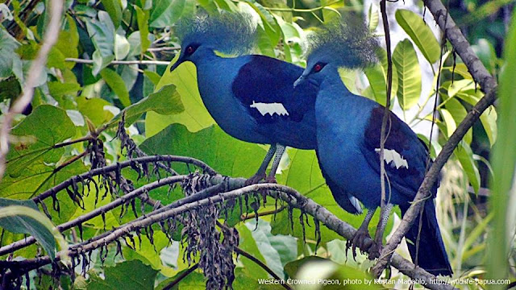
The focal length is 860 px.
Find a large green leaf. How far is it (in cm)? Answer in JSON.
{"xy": [207, 148], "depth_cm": 224.1}
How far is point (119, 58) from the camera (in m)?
2.598
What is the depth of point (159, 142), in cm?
223.7
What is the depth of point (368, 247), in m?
2.021
